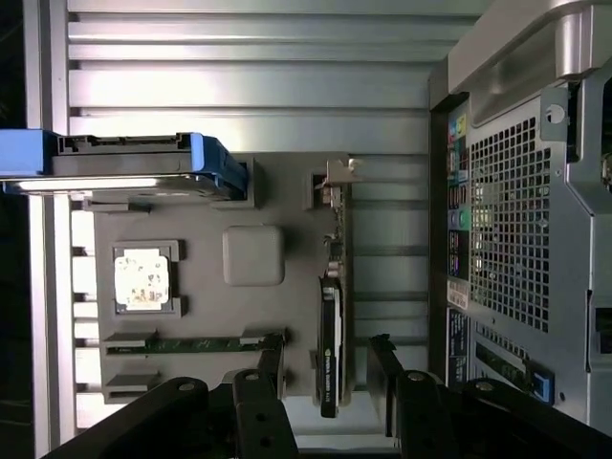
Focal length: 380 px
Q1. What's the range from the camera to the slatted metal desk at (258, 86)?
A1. 321 mm

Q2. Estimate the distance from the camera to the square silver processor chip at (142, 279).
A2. 306 mm

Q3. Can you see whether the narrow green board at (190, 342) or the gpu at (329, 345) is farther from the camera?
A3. the narrow green board

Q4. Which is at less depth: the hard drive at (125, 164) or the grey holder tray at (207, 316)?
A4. the hard drive

